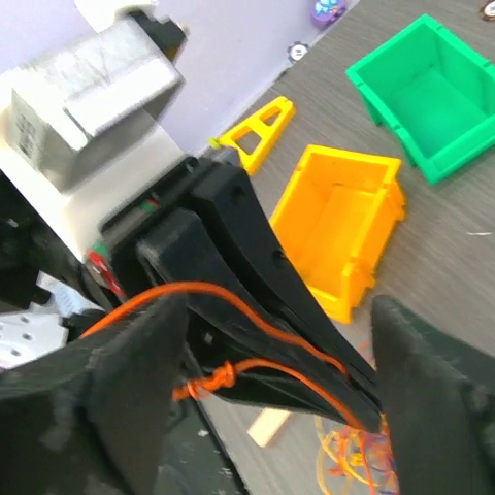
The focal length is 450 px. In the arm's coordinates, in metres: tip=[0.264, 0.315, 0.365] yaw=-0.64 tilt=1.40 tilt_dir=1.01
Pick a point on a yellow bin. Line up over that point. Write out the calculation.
Yellow bin: at (339, 210)
Going straight down, the gripper lands at: (319, 332)
Error right in the image ≈ -0.081 m (measured parallel to the ground, though from here the point appears right of the landing spot)
Error up in the image ≈ 0.264 m
Image right, in the arm's axes = (cos(yaw), sin(yaw)) = (cos(-0.64), sin(-0.64)) = (0.802, -0.597)
Image up, in the arm's axes = (-sin(yaw), cos(yaw)) = (0.597, 0.802)
Move = error right × image right + error up × image up = -0.081 × (0.802, -0.597) + 0.264 × (0.597, 0.802) = (0.093, 0.260) m
Target = tip + move = (0.264, 0.315) + (0.093, 0.260) = (0.357, 0.575) m
Distance to move = √(0.093² + 0.260²) = 0.276 m
Lined up to begin with (within 0.02 m)? 0.276 ≥ 0.02, so no
